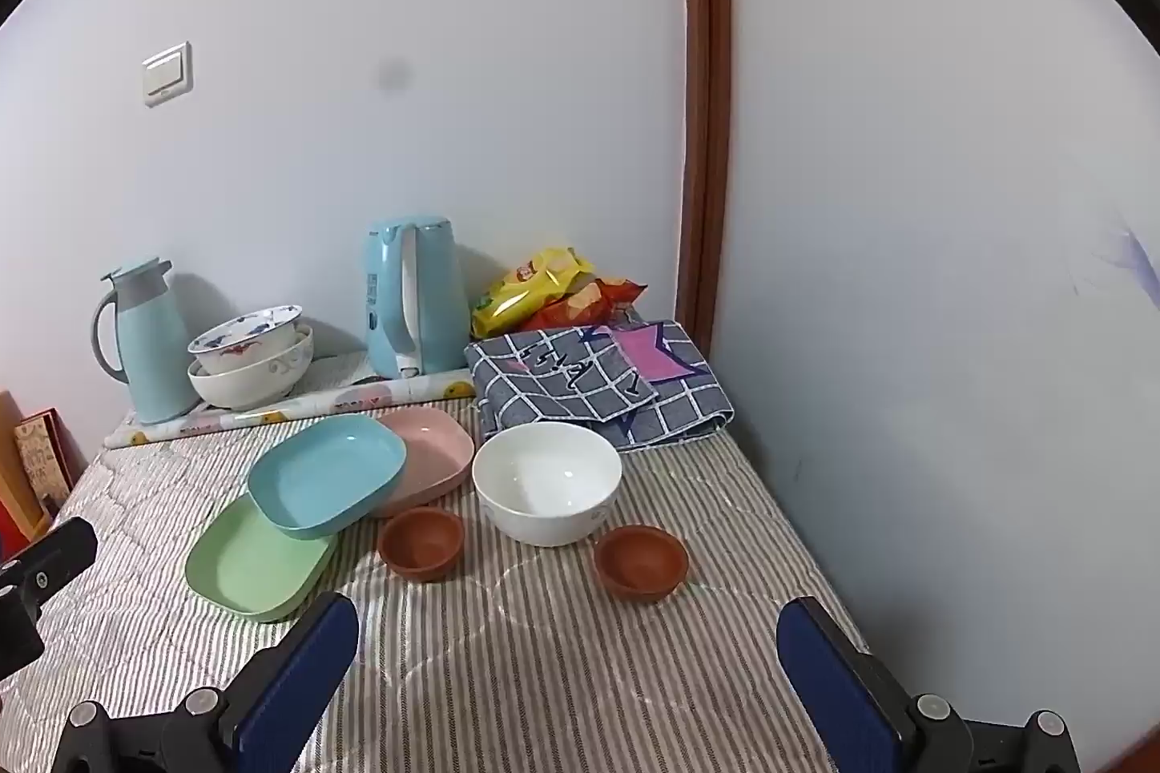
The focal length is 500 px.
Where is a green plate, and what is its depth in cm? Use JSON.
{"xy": [244, 566], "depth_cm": 37.1}
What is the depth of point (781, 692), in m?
0.301
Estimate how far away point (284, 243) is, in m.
0.600
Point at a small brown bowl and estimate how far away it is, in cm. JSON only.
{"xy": [640, 562], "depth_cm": 38.8}
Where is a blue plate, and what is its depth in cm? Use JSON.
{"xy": [338, 469], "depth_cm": 42.5}
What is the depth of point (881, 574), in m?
0.449
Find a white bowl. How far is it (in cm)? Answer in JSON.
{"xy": [547, 483], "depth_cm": 44.7}
